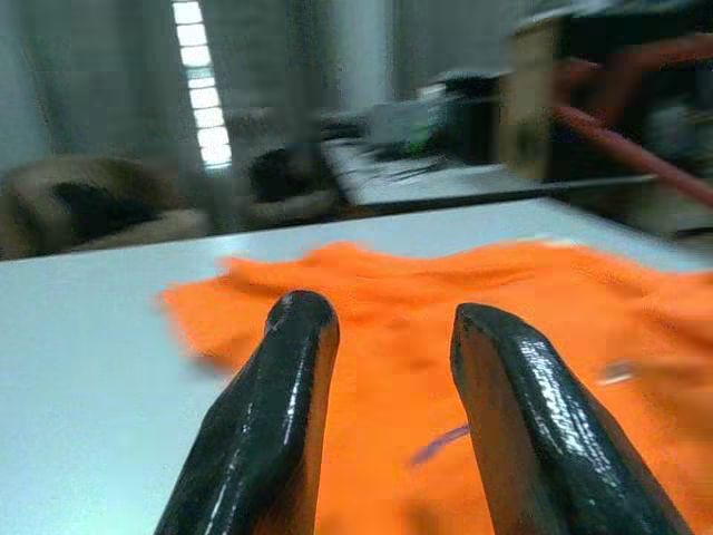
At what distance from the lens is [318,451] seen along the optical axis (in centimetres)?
6.8

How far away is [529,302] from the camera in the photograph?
34.1cm

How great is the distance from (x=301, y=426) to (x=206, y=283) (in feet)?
1.64

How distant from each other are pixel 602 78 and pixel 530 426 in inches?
42.09

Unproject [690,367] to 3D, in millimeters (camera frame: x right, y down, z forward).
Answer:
(196, 55, 266)

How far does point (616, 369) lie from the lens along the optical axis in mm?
264

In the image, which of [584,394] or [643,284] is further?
[643,284]

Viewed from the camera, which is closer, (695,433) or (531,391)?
(531,391)

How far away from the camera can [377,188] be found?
1.00 m

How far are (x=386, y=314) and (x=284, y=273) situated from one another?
0.15 meters

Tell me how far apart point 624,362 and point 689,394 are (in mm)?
34

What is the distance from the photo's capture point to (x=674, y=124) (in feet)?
3.14

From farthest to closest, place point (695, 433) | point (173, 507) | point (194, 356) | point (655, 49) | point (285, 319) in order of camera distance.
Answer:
point (655, 49) > point (194, 356) > point (695, 433) > point (285, 319) > point (173, 507)

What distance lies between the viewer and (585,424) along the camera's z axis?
2.41 inches

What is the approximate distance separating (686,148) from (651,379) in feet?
3.00

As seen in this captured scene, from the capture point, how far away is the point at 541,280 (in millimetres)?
378

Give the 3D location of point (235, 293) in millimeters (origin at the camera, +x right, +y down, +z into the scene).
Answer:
(-135, 23, 499)

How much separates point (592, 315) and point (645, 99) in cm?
87.6

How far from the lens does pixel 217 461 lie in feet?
0.19

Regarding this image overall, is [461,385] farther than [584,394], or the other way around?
[461,385]

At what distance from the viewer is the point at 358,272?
0.51 m

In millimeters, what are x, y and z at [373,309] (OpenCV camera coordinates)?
(14, 33, 415)

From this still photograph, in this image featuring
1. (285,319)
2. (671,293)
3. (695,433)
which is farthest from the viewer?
(671,293)
